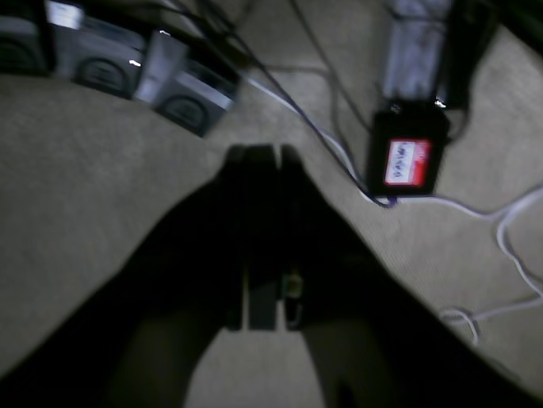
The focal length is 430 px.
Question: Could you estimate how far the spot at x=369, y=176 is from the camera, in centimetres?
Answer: Approx. 64.9 cm

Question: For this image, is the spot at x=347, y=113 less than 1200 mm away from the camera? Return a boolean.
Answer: True

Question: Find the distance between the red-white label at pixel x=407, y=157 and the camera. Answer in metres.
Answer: Approx. 0.610 m

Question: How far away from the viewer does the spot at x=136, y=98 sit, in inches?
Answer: Approx. 23.2 in

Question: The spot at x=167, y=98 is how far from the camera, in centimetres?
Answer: Approx. 58.6 cm

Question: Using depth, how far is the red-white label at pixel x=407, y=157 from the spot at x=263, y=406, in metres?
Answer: Approx. 0.737 m

